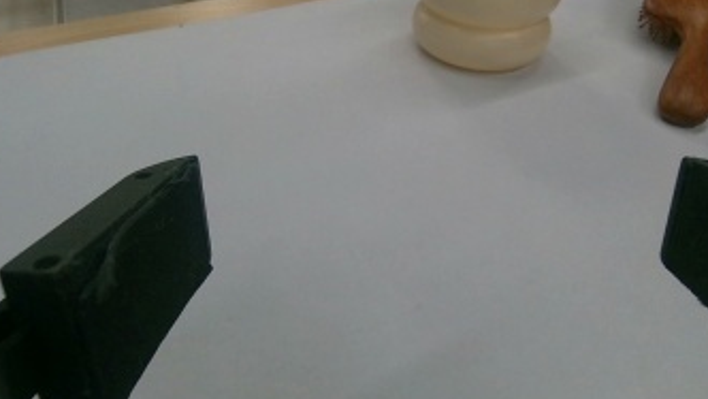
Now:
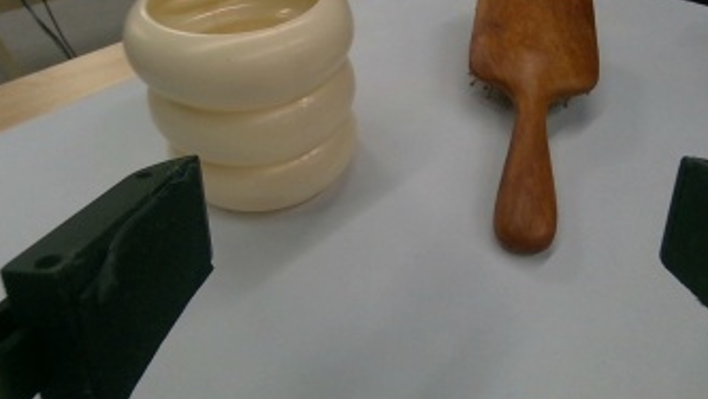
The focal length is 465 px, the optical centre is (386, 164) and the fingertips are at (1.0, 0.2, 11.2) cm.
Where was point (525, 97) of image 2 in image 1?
[693, 28]
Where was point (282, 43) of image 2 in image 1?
out of view
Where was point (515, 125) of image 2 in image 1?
[681, 48]
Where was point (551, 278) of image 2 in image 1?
[703, 143]
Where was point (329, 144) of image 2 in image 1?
[533, 29]
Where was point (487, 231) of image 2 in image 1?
[651, 109]
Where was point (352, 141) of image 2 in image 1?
[545, 41]
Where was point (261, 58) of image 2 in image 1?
out of view
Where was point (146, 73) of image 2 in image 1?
out of view
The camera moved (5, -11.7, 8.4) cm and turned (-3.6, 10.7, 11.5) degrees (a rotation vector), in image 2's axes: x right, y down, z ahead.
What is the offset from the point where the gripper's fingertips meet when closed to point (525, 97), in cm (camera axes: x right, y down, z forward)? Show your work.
Match in image 1: (693, 28)
Lens distortion: small
Without the rotation = (693, 28) rotated by (3.6, -10.7, -11.5) degrees = (554, -37)
Parallax in y = -37 - 97 = -134 px
Pixels from centre = -37 - 164 = -201 px
Depth = (focal length × move down - pixels from centre × move ahead) / parallax = (465 × (-11.7) - (-201) × 8.4) / (-134) = (-5440.5 - (-1688.4)) / (-134) = -3752.1 / (-134) = 28.0 cm
Right of the camera = (x - centre x) × depth / focal length = (525 - 386) × 28.0 / 465 = 8.4 cm
Down from the camera = (y - centre y) × depth / focal length = (97 - 164) × 28.0 / 465 = -4.0 cm
Offset = (right, down, depth) - fingertips = (8.4, -4.0, 28.0) - (1.0, 0.2, 11.2) = (7.4, -4.2, 16.8) cm
Between the fingers? no
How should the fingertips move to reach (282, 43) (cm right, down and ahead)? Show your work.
Match in image 1: out of view, so can't triangulate
Depth ≈ 18.8 cm
Right of the camera = (x - centre x) × depth / focal length = (282 - 386) × 18.8 / 465 = -4.2 cm
Down from the camera = (y - centre y) × depth / focal length = (43 - 164) × 18.8 / 465 = -4.9 cm
Offset = (right, down, depth) - fingertips = (-4.2, -4.9, 18.8) - (1.0, 0.2, 11.2) = (-5.2, -5.1, 7.6) cm
Between the fingers? no
